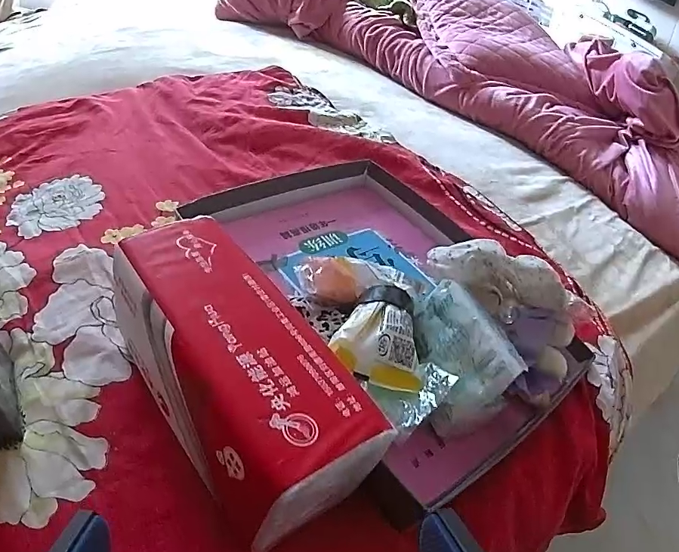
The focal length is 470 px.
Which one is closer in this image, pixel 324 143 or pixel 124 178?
pixel 124 178

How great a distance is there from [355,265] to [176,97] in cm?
45.9

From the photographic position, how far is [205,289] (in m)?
0.24

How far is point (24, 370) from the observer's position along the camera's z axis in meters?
0.27

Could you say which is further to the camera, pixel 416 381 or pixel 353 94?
pixel 353 94

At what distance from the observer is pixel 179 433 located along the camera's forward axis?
0.24 meters

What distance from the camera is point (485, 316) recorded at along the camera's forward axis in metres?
0.28

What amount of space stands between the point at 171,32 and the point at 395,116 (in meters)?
0.64

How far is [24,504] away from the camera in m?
0.20

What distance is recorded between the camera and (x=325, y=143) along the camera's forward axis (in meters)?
0.55

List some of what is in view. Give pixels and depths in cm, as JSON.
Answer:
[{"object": "crumpled pink quilt", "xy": [501, 59], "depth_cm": 81.4}, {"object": "red tissue pack", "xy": [266, 369], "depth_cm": 20.9}, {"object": "orange ball", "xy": [334, 278], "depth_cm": 31.3}, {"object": "yellow pouch", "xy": [380, 339], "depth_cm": 26.3}, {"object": "shallow pink-lined tray", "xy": [414, 206], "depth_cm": 46.9}]

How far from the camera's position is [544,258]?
1.571ft

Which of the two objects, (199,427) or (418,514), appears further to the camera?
(418,514)

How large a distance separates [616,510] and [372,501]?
35.96 inches

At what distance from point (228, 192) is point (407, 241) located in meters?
0.17

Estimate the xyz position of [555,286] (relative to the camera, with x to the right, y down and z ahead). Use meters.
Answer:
(0.136, 0.000, 0.271)

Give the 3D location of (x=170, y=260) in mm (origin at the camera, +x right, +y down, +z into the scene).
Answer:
(-93, -11, 247)

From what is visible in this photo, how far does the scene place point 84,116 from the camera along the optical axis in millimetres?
556
